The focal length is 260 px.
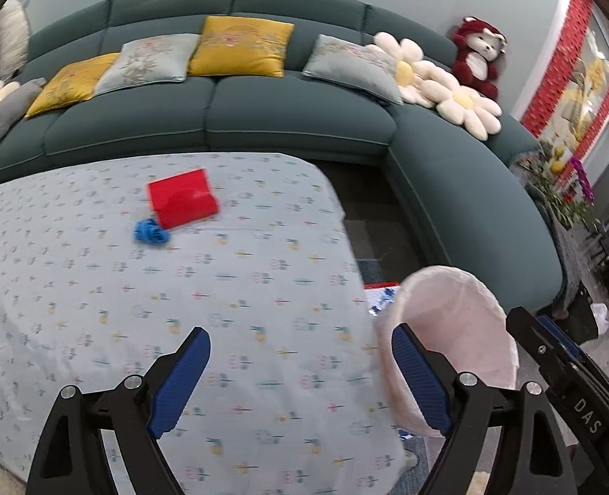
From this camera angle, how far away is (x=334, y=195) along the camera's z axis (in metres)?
0.455

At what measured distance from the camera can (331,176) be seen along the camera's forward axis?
3.935 ft

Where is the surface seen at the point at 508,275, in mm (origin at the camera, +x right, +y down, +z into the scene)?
(520, 67, 506)

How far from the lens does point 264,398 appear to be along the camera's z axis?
0.226 m

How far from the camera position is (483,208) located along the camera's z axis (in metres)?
0.616

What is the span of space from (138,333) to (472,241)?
71.2 cm

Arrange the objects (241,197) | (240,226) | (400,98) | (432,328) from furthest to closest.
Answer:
(400,98), (432,328), (241,197), (240,226)

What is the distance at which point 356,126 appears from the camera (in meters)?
0.853

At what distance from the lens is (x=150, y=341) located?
0.764 ft

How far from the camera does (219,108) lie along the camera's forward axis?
0.732 meters

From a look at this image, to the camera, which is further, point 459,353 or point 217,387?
point 459,353

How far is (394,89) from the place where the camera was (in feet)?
2.975

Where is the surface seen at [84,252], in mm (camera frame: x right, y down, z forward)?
(-314, 4, 272)

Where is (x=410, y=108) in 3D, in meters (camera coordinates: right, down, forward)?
(0.494, -0.644, 1.005)

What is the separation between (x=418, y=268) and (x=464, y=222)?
1.334ft

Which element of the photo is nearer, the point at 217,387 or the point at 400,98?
the point at 217,387

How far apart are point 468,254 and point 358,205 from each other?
0.615 meters

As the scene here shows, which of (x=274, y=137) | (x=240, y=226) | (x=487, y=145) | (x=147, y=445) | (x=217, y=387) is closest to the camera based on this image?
(x=147, y=445)

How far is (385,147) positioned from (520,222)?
0.575 m

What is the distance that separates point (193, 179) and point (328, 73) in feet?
2.802

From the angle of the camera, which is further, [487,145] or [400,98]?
[487,145]

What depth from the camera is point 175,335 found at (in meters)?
0.245

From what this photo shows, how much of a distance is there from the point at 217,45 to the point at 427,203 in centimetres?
102.0
